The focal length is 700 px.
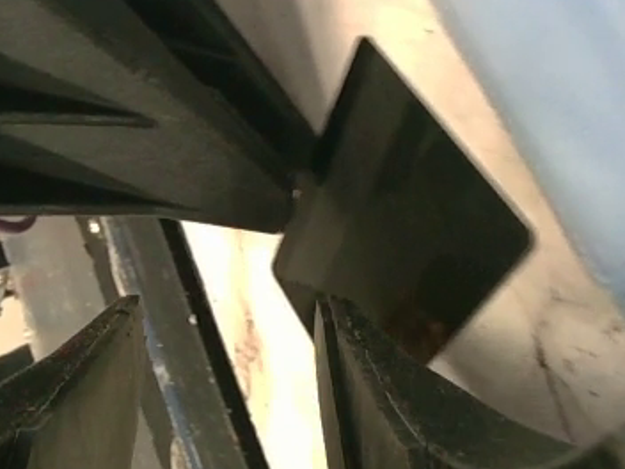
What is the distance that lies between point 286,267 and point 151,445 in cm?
23.8

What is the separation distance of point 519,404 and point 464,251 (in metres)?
0.030

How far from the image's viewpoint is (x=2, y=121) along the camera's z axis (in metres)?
0.129

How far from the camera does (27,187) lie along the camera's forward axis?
0.469 feet

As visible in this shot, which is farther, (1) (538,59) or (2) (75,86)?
(2) (75,86)

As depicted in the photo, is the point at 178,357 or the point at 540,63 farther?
the point at 178,357

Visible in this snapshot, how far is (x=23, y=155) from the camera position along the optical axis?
0.471ft

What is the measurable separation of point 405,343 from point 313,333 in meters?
0.041

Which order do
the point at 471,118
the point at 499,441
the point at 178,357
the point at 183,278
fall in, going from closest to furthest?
the point at 499,441, the point at 471,118, the point at 183,278, the point at 178,357

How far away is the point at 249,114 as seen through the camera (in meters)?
0.153

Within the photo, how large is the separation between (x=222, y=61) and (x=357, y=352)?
0.230ft

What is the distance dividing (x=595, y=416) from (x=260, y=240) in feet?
0.360

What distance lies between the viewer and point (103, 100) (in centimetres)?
13.1

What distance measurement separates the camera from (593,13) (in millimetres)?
86

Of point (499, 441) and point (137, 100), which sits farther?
point (137, 100)

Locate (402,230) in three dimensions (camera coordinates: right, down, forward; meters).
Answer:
(0.018, -0.001, 0.145)

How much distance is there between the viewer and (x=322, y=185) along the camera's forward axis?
16.5 centimetres

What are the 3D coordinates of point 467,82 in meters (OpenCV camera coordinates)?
(0.026, -0.026, 0.119)

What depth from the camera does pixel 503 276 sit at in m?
0.125

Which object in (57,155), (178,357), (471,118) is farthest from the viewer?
(178,357)

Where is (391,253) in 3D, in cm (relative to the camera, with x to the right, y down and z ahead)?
(1.7, 0.4, 15.0)

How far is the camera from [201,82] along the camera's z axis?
0.147 metres

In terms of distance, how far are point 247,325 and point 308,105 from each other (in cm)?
9.2
